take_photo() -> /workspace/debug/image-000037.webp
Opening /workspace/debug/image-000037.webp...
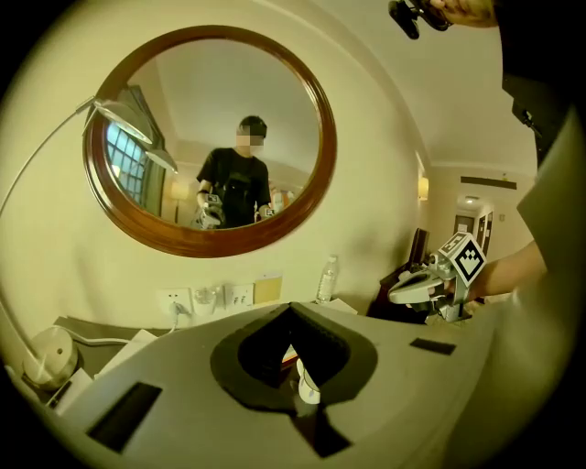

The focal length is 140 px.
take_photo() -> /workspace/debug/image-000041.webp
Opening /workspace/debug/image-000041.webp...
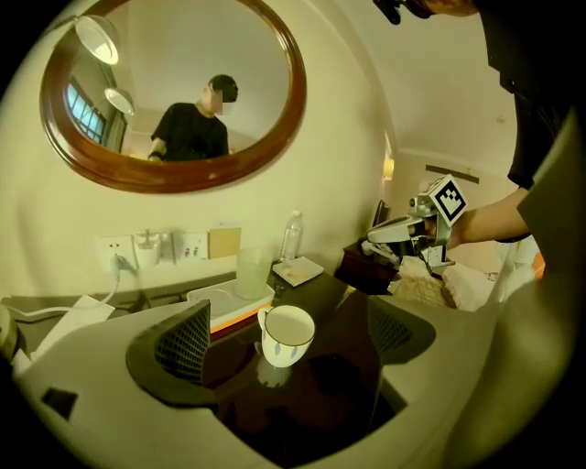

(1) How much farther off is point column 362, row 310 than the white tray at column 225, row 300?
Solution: About 9.5 centimetres
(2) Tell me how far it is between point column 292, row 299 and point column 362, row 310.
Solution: About 21.7 centimetres
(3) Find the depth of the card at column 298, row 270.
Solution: About 49.5 centimetres
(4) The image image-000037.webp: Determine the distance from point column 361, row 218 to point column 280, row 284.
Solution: About 53.2 centimetres
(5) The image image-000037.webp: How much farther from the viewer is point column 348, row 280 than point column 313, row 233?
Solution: About 20.7 centimetres
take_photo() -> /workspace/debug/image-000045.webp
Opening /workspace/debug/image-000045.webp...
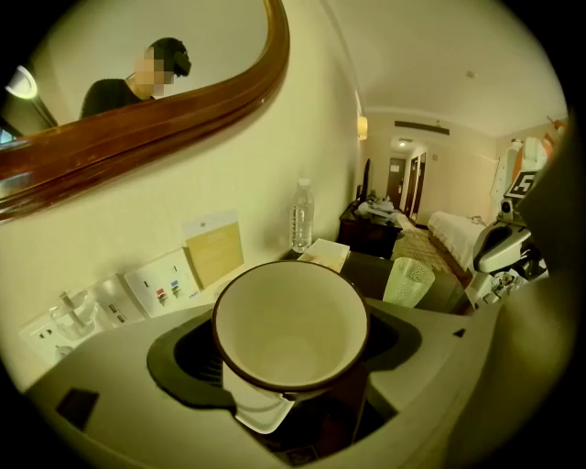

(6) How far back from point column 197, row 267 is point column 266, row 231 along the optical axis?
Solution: About 13.8 centimetres
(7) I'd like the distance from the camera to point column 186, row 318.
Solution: About 18.2 centimetres
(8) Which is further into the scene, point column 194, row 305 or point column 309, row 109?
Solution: Point column 309, row 109
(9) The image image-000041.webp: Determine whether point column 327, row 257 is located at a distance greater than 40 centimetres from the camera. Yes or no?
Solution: Yes
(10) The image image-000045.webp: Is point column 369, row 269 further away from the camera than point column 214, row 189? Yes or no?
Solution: Yes
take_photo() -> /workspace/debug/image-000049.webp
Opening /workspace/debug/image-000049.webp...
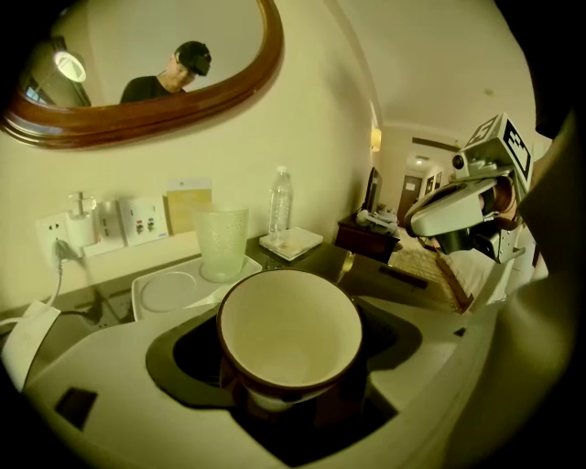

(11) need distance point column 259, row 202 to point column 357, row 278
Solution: About 34.5 centimetres
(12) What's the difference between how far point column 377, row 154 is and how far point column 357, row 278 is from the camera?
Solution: About 192.8 centimetres
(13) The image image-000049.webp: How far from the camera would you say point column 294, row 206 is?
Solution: About 57.5 centimetres
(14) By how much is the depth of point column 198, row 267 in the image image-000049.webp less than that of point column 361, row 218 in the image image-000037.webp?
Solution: 49.0 centimetres
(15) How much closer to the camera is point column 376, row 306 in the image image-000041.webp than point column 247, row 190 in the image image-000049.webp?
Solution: 29.7 centimetres
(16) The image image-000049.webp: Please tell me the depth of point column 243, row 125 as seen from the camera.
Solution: About 30.0 centimetres
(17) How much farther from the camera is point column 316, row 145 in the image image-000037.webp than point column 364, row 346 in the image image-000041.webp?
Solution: 21.1 centimetres
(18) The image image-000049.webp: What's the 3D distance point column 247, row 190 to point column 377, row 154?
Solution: About 295.3 centimetres
